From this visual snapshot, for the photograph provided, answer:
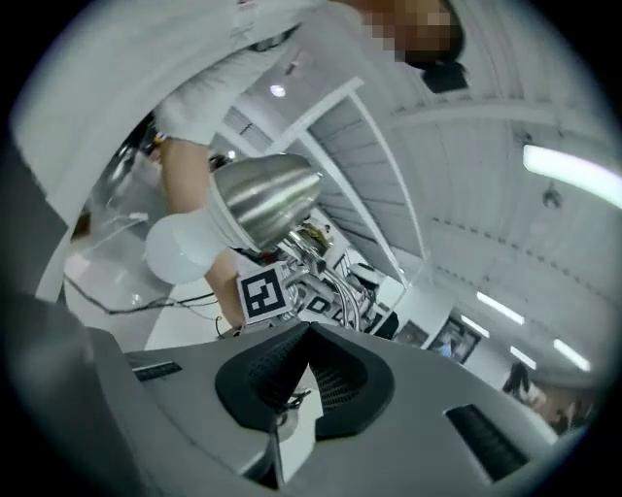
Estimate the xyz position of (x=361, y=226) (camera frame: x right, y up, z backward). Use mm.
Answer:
(377, 158, -1070)

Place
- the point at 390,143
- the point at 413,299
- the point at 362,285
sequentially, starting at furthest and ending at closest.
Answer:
the point at 413,299
the point at 390,143
the point at 362,285

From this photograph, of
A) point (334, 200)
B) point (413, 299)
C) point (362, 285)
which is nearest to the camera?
point (334, 200)

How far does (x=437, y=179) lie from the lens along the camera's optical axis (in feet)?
4.989

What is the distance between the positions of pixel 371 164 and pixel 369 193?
0.379 metres

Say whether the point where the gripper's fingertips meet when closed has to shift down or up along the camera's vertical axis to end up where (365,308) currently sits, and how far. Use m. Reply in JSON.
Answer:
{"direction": "down", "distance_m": 0.482}

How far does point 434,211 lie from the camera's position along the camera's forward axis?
6.636ft

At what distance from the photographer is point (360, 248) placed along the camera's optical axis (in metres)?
1.567

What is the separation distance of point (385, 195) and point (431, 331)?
182.16 inches

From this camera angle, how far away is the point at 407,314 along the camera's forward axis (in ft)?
12.497

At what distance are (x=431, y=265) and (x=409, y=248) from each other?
2.675 metres

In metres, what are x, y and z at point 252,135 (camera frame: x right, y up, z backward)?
(-2.251, 4.282, -4.566)

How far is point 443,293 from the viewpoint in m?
3.413

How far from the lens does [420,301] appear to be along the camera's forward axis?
3.741 metres

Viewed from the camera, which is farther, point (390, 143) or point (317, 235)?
point (390, 143)

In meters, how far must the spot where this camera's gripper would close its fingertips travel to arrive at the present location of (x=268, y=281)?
0.086

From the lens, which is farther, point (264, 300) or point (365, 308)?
point (365, 308)

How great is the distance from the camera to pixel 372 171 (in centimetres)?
101.4

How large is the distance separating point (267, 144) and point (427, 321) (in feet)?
26.811

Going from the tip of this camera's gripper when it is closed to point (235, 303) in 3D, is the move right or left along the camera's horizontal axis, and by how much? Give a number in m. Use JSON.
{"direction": "left", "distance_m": 0.104}

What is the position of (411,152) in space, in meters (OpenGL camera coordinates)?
(1.320, 1.248, -1.508)

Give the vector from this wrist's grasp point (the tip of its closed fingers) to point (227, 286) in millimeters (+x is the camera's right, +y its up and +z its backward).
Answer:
(-114, -4, -86)

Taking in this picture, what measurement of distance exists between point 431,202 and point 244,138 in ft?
20.233

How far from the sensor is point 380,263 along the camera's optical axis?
1501mm

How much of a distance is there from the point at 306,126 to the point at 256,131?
6.029m

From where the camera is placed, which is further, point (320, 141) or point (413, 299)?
point (413, 299)

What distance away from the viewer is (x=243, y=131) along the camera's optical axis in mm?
4395
